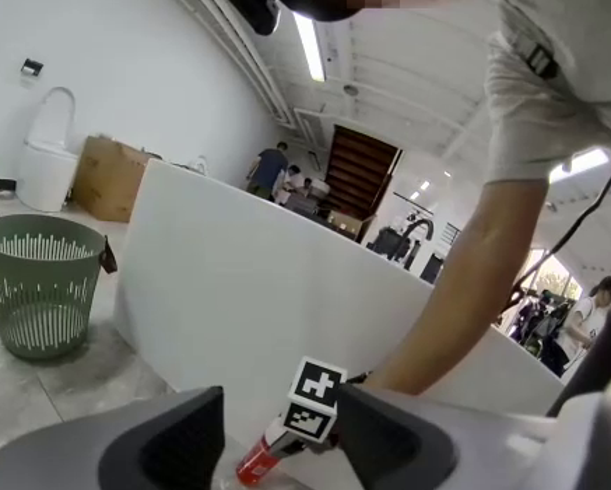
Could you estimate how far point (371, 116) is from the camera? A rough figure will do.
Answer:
approx. 3.3 m
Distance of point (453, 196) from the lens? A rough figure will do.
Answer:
approx. 3.0 m
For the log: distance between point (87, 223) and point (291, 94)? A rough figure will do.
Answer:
approx. 3.6 m
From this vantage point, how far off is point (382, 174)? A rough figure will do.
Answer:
approx. 4.0 m
